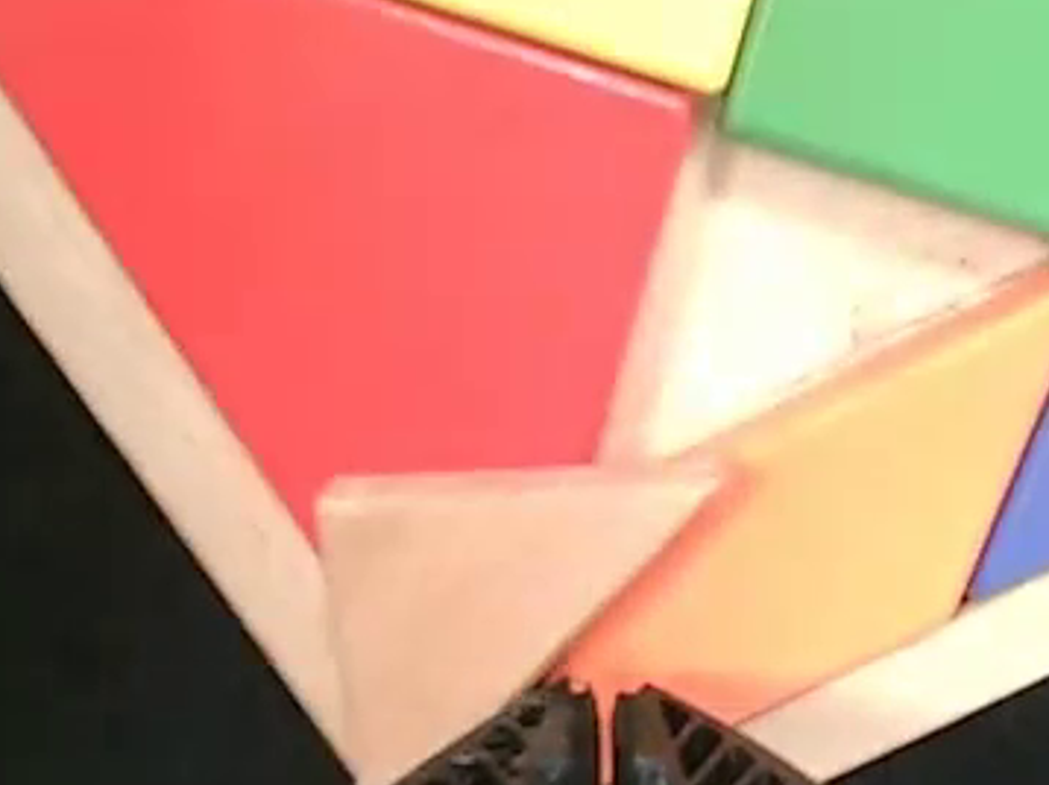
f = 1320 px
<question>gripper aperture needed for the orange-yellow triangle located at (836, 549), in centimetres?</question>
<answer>Best guess: 2.6 centimeters.</answer>
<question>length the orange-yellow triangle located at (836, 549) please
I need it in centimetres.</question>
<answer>4.9 centimeters or so.</answer>
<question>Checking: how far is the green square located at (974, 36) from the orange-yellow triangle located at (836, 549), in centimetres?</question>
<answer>Approximately 4.6 centimeters.</answer>
